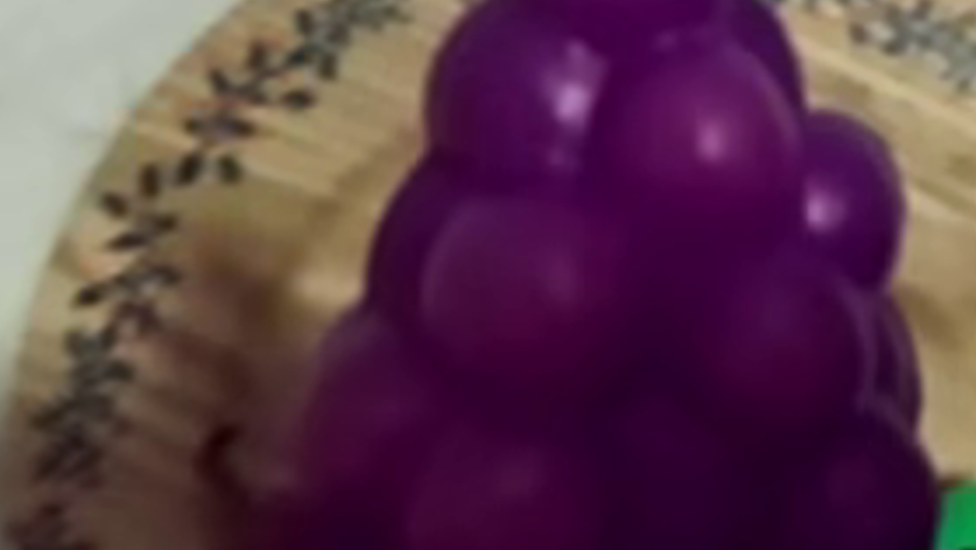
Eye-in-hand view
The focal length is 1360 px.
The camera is 13.2 in above the table.
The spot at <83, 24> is 0.0 in above the table.
